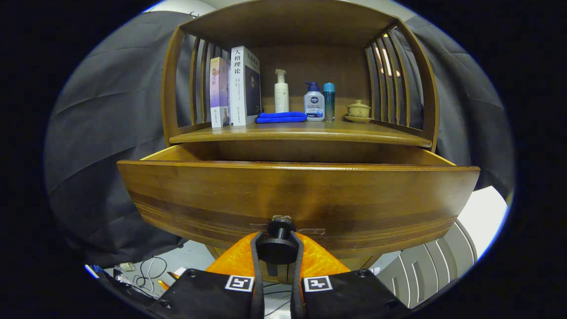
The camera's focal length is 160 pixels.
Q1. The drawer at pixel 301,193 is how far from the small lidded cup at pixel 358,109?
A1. I'd say 41 cm.

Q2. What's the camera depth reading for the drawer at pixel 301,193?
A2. About 13 cm from the camera.

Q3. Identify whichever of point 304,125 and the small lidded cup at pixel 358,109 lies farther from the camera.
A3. The small lidded cup at pixel 358,109 sits farther back.

